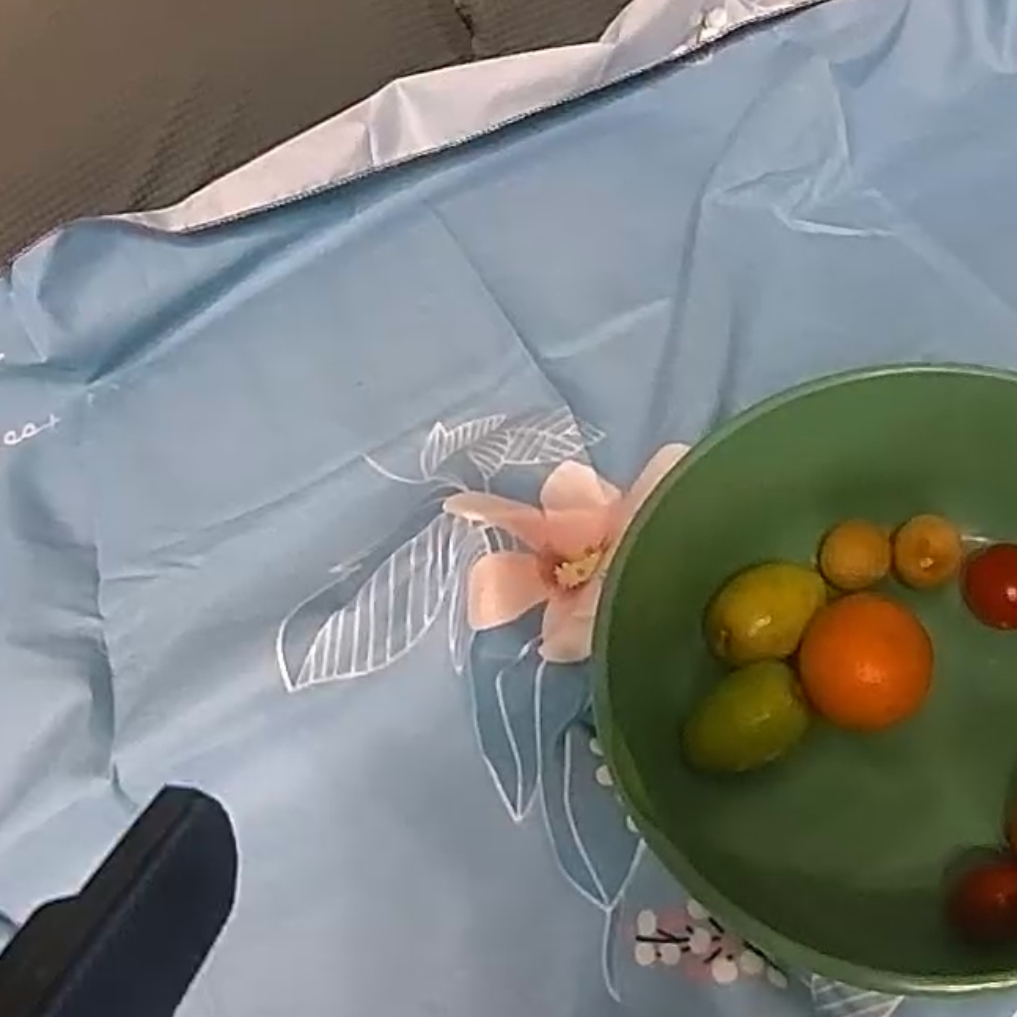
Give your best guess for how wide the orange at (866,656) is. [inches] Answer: Looks like 1.8 inches.
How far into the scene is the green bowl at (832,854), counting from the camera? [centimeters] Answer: It's 30.0 centimeters away.
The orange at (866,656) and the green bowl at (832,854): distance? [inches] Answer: Approximately 2.6 inches.
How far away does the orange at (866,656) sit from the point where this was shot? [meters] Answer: It's 0.305 meters away.
